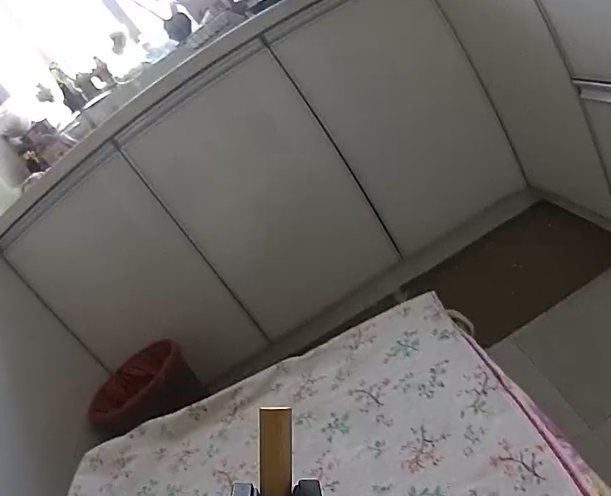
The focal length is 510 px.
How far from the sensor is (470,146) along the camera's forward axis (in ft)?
3.987

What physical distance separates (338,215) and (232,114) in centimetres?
34.2

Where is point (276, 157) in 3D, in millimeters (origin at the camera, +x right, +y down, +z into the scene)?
(-62, -208, 1151)

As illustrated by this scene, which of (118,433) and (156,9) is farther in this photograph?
(156,9)

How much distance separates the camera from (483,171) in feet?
4.082

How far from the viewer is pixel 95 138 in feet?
3.506

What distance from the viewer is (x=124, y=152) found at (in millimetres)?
1091

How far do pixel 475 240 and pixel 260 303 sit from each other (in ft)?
1.916

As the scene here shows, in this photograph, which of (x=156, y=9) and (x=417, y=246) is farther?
(x=156, y=9)

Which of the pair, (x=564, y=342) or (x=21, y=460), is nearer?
(x=21, y=460)

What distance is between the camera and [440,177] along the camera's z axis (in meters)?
1.231

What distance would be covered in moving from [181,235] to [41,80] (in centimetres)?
90.9

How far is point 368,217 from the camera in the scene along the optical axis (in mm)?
1232

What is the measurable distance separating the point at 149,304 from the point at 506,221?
3.110 ft

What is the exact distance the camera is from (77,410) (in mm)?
1019

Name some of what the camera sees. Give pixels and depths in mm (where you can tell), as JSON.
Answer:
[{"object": "red basket", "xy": [143, 377]}, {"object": "floral tablecloth", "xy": [400, 440], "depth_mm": 477}, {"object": "white cabinets", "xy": [276, 158], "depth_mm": 1152}]

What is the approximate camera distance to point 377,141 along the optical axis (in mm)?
1177

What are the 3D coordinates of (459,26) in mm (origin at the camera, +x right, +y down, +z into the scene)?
(353, -530, 1081)
